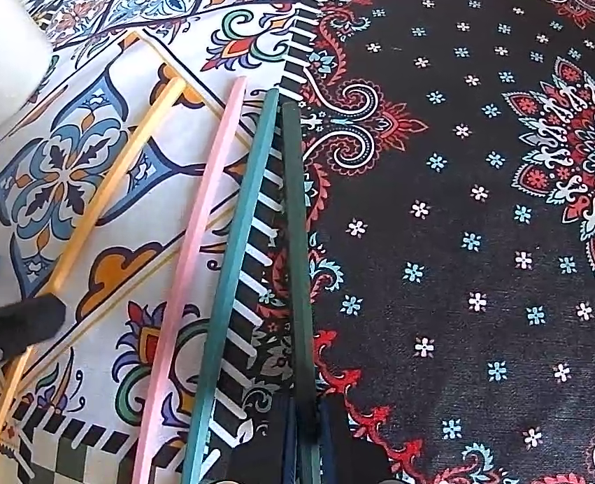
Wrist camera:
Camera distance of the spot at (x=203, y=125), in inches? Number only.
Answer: 6.8
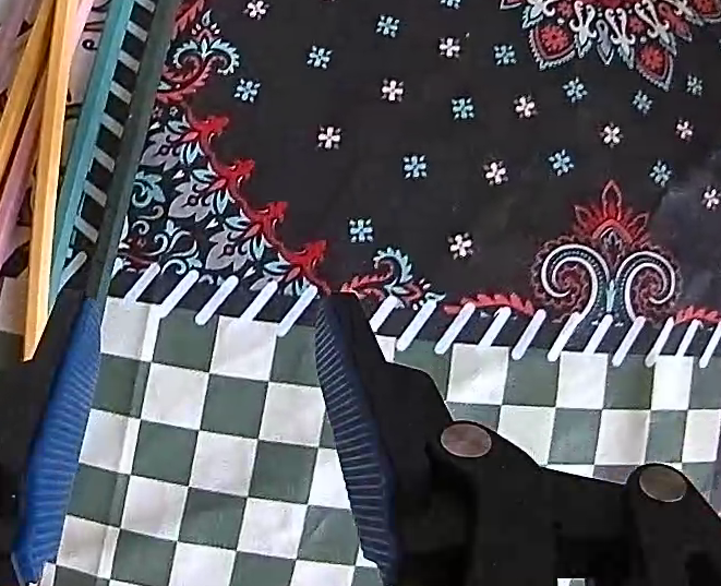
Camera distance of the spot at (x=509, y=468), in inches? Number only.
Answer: 3.3
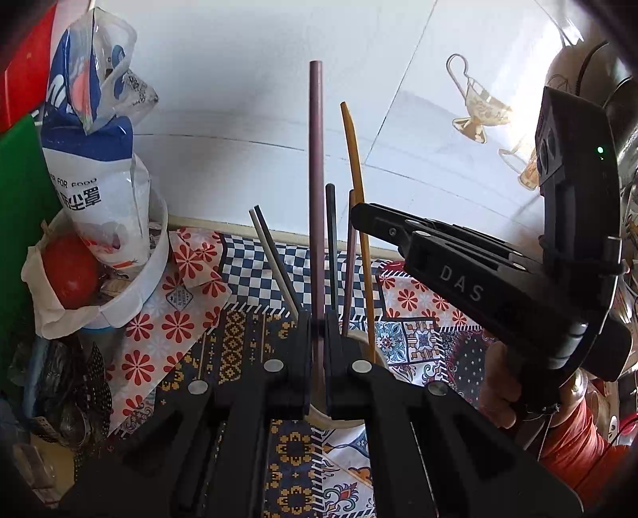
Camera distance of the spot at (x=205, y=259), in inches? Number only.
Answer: 12.8
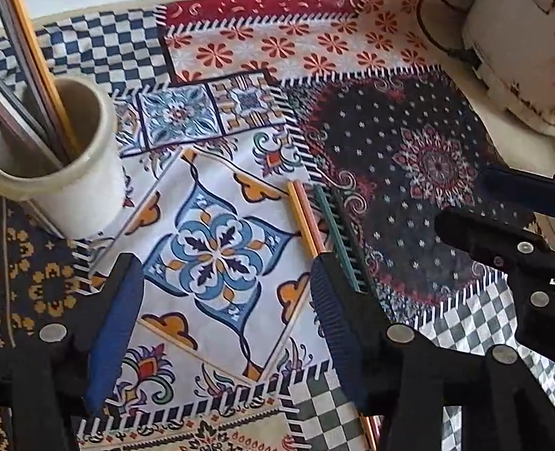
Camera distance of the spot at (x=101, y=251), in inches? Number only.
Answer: 10.1
